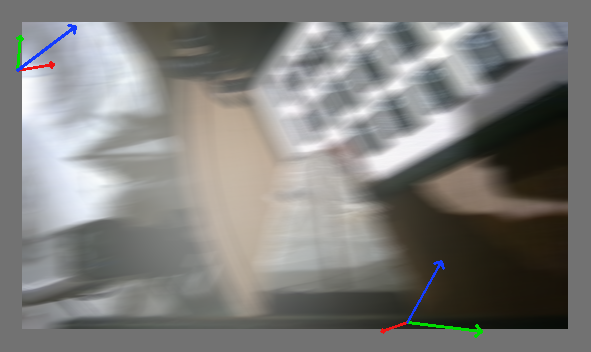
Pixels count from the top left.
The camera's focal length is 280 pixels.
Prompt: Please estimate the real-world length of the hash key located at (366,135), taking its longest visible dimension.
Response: 0.015 meters.

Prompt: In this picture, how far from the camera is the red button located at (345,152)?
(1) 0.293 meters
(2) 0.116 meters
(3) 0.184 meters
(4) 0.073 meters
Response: 2

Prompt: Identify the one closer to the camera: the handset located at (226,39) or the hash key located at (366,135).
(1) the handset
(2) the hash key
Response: 2

